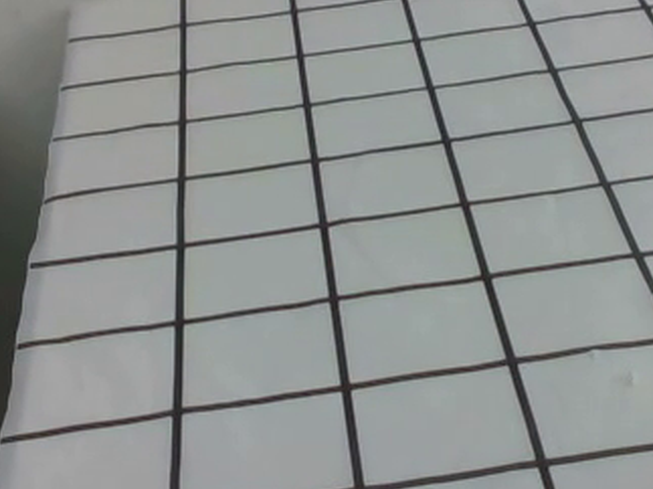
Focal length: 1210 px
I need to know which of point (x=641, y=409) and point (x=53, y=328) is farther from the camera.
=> It would be point (x=53, y=328).
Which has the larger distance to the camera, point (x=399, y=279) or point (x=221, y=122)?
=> Farther: point (x=221, y=122)
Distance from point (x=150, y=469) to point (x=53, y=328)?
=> Roughly 3.0 inches.
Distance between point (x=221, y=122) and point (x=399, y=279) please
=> Roughly 4.9 inches in a straight line.
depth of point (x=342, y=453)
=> I'd estimate 12.9 inches.
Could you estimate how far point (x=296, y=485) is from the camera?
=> Roughly 12.7 inches from the viewpoint.
